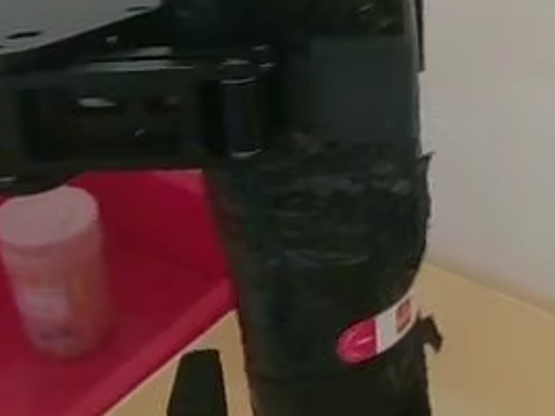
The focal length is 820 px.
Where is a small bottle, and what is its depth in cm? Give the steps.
Location: (48, 234)
Edges: (12, 285), (103, 263)
Apparent span = sqrt((103 - 12)**2 + (285 - 263)**2) = 94 px
True span ~ 4.4 cm
Depth = focal length * true span / apparent span = 820 * 4.4 / 94 = 38.4 cm
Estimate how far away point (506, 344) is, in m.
0.372
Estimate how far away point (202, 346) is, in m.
0.343
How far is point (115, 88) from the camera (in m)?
0.132
